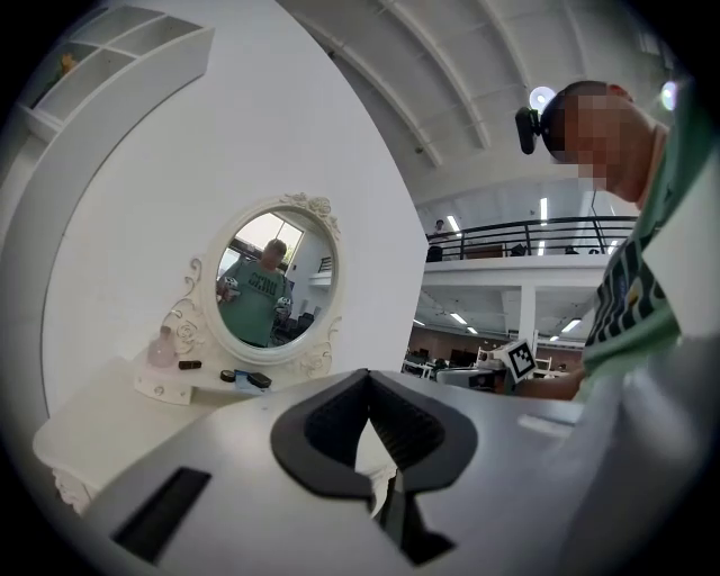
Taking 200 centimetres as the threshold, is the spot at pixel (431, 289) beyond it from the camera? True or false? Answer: true
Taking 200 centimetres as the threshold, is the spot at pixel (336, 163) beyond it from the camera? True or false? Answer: false
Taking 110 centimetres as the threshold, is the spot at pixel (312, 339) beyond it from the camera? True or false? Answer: false
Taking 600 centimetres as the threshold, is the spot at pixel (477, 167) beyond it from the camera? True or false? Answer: false
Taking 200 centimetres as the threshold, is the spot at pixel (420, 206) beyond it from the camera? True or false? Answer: true
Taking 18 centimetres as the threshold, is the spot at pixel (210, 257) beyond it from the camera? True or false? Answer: true
